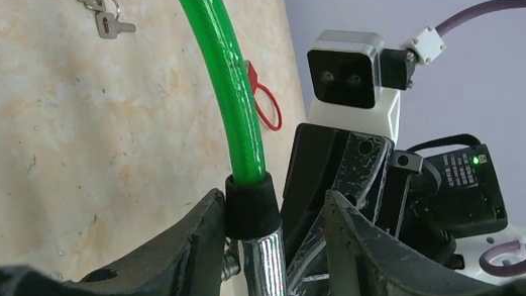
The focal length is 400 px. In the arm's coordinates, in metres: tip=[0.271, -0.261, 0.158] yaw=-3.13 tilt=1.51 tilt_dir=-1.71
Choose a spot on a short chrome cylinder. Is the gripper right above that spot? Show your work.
Short chrome cylinder: pixel (263, 274)
Going straight down, the gripper lands at: (16, 244)
Error right in the picture ≈ 0.002 m
Error up in the picture ≈ -0.026 m
Picture right, in the arm's axes = (cos(yaw), sin(yaw)) = (cos(-3.13), sin(-3.13)) = (-1.000, -0.012)
Picture up, in the arm's axes = (-sin(yaw), cos(yaw)) = (0.012, -1.000)
Move = error right × picture right + error up × picture up = 0.002 × (-1.000, -0.012) + (-0.026) × (0.012, -1.000) = (-0.002, 0.026) m
New position = tip + move = (0.271, -0.261) + (-0.002, 0.026) = (0.269, -0.235) m
Distance to move = √((-0.002)² + 0.026²) = 0.026 m
Lined up (within 0.02 m)? 0.026 ≥ 0.02, so no
